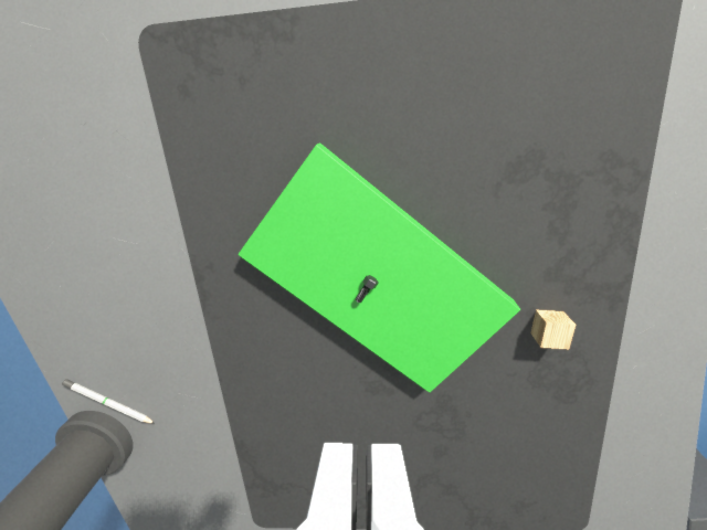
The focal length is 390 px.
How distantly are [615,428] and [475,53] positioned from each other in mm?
434

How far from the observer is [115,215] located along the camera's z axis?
0.40m

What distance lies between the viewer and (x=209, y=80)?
1.136 ft

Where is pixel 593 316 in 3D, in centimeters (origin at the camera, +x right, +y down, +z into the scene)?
(24.7, 5.3, 40.0)

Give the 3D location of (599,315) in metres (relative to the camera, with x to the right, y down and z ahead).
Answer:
(0.252, 0.052, 0.399)

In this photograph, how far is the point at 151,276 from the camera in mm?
420

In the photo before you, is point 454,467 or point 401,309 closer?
point 401,309

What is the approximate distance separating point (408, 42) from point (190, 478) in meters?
0.58

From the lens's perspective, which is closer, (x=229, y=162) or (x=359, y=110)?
(x=359, y=110)

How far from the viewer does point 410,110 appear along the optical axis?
34.4cm

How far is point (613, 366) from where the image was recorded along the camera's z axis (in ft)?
1.37

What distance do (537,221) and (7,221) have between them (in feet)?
1.77

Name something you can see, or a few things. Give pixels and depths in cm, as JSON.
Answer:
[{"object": "bolt", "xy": [367, 287], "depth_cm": 37.0}, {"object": "cube", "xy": [552, 329], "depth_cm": 37.8}, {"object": "pencil", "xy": [106, 401], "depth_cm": 47.8}, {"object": "box", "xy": [384, 244], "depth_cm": 36.4}]

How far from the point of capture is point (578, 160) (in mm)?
348

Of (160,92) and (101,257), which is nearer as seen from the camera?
(160,92)

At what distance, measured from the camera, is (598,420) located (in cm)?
44.4

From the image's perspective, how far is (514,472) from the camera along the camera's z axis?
479 millimetres

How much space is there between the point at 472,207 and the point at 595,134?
119 mm
